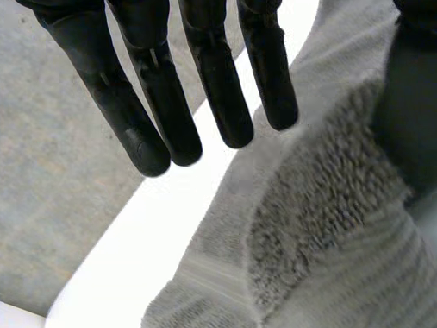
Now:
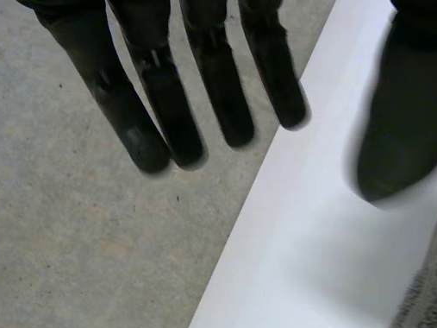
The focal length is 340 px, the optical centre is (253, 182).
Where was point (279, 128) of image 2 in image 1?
[206, 100]
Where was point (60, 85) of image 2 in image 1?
[23, 20]
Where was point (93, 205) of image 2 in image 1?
[38, 127]
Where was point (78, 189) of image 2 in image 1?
[27, 112]
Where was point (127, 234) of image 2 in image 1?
[63, 157]
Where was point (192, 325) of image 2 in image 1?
[104, 236]
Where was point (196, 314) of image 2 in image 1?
[109, 228]
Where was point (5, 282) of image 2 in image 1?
out of view
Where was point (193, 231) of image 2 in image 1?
[119, 166]
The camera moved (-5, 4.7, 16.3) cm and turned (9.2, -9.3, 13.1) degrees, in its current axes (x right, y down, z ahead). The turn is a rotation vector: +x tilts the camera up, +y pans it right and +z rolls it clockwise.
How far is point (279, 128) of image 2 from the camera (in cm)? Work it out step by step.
In image 1: (206, 100)
Lens distortion: small
Corrected for the turn = (206, 100) rotated by (-9.2, 9.3, -13.1) degrees = (251, 162)
Disparity in y = 162 - 128 = 34 px
Pixels from centre = 162 - 182 = -20 px
Depth = (focal length * move down - pixels from centre * move ahead) / disparity = (340 * 4.7 - (-20) * 16.3) / 34 = (1598 - (-326)) / 34 = 1924 / 34 = 56.6 cm
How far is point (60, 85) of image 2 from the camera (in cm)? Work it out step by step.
In image 1: (23, 20)
Lens distortion: small
Corrected for the turn = (23, 20) rotated by (-9.2, 9.3, -13.1) degrees = (84, 135)
Disparity in y = 135 - 85 = 50 px
Pixels from centre = 135 - 182 = -47 px
Depth = (focal length * move down - pixels from centre * move ahead) / disparity = (340 * 4.7 - (-47) * 16.3) / 50 = (1598 - (-766.1)) / 50 = 2364.1 / 50 = 47.3 cm
